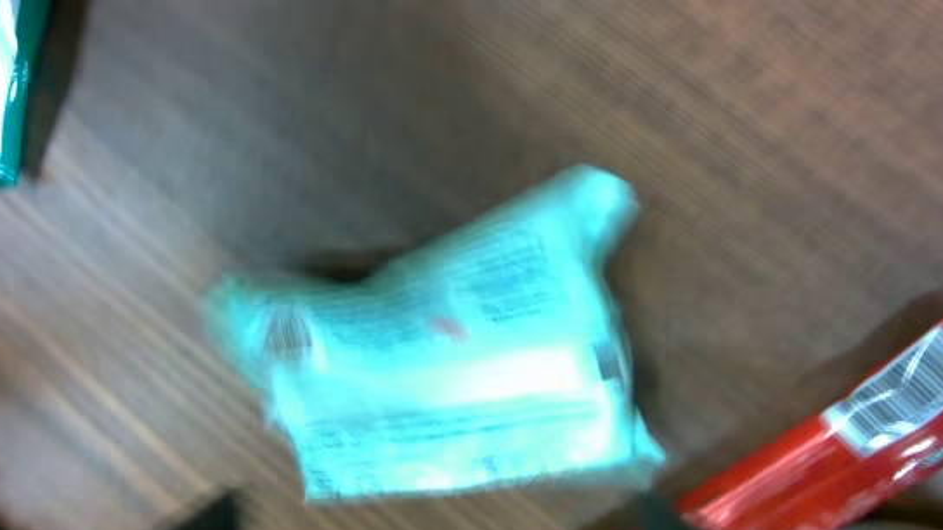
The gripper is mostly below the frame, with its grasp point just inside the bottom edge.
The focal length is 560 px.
Operator: Is the gap between the fingertips and the barcode near (903, 397) smaller than 7 inches?
Robot: yes
